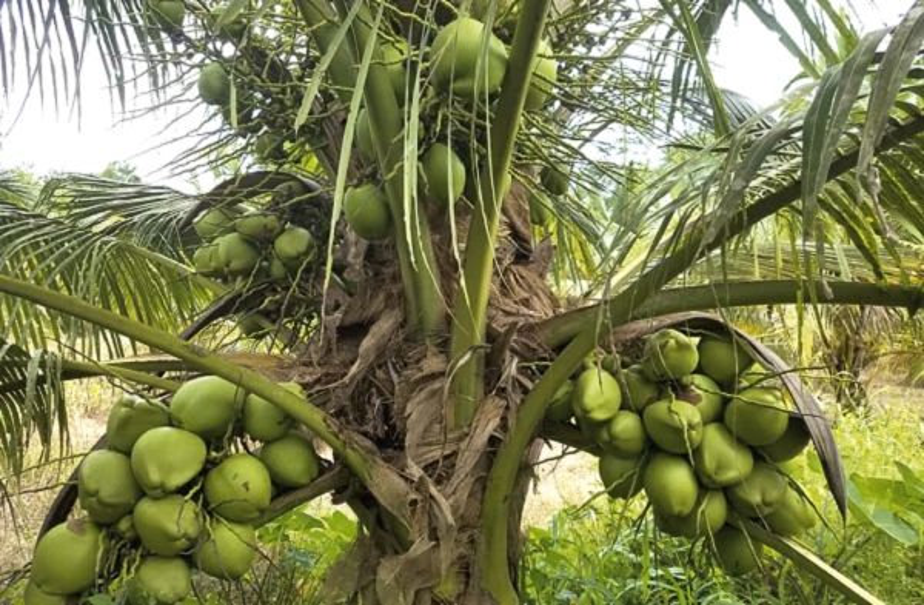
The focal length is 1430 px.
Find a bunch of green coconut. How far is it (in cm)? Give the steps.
Position in the image: (696, 441)
Edges: (589, 364), (804, 530)
Size in pixels = √((804 − 589)² + (530 − 364)²) = 272 px
True size ≈ 70.4 cm
Distance = focal length × true size / size in pixels = 1430 × 70.4 / 272 = 370.1 cm
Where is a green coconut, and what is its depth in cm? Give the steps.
Position in the image: (467, 60)
Edges: (451, 22), (482, 97)
Size in pixels = √((482 − 451)² + (97 − 22)²) = 81 px
True size ≈ 19.5 cm
Distance = focal length × true size / size in pixels = 1430 × 19.5 / 81 = 344.3 cm
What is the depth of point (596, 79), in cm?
403.4
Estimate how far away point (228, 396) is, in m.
3.726
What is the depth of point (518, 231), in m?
4.315
